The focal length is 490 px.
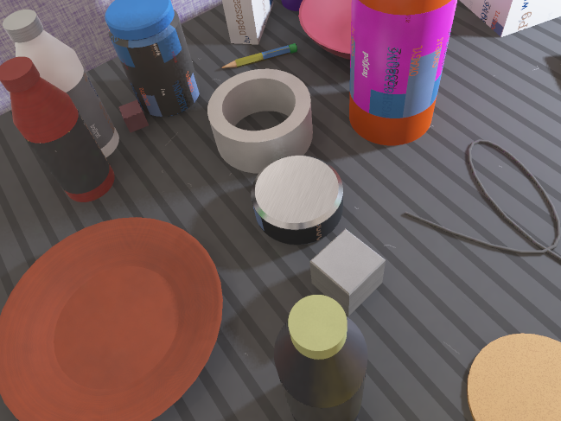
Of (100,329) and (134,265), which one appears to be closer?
(100,329)

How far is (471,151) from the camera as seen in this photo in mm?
502

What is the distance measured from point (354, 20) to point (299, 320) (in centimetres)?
28.6

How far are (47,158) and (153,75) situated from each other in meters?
0.139

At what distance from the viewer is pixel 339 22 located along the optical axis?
63.5 centimetres

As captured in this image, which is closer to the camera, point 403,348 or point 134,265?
point 403,348

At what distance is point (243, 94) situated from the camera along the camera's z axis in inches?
21.06

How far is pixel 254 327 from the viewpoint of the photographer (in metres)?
0.420

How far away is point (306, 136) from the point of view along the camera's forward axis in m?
0.506

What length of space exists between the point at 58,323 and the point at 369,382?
0.886 ft

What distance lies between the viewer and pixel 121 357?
0.411 metres

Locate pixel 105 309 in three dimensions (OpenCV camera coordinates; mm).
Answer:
(-155, 88, 437)

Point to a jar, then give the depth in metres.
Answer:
[153,52], 0.494 metres

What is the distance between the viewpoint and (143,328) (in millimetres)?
424

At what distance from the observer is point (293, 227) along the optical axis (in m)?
0.433

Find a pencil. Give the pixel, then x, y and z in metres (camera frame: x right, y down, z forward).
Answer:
(263, 56), at (-0.021, -0.190, 0.605)

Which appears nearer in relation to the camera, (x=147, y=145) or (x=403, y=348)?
(x=403, y=348)

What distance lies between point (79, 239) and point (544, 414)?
0.407m

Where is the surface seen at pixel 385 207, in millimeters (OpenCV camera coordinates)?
(100, -3, 474)
